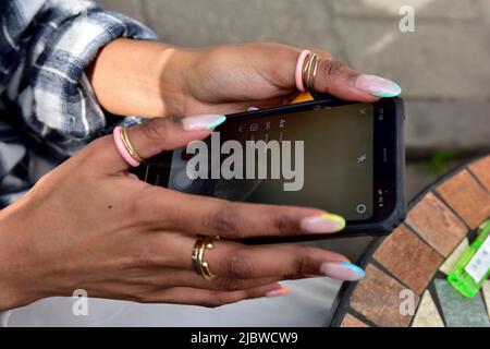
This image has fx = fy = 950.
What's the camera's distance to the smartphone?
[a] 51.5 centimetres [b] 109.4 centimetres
a
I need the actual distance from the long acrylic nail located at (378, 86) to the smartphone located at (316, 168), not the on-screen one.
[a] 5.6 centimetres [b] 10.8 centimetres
a
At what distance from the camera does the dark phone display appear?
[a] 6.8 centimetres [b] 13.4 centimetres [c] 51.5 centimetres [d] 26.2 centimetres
c
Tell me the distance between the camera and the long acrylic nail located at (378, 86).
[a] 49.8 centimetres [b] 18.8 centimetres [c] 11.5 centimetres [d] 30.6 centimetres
a
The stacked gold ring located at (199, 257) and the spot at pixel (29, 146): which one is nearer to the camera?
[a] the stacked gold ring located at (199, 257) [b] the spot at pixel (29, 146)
a
